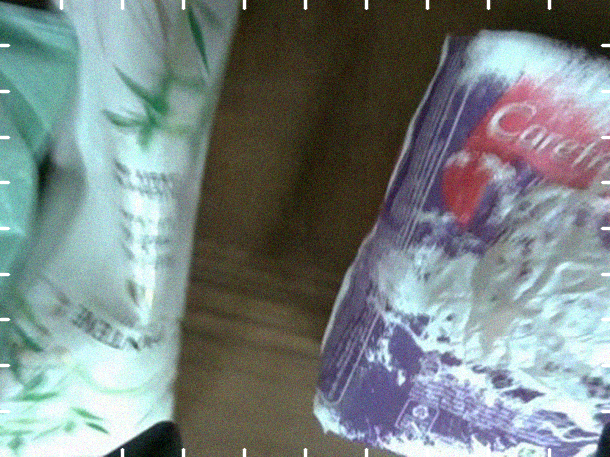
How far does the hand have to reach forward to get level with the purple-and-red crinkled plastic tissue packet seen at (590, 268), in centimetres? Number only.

4.5

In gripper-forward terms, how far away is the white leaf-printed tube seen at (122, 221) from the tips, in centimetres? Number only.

5.7

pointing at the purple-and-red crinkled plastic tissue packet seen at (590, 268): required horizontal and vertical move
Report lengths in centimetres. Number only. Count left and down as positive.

-5.3, -1.7

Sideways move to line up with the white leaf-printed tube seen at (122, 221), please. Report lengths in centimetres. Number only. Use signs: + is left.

7.0

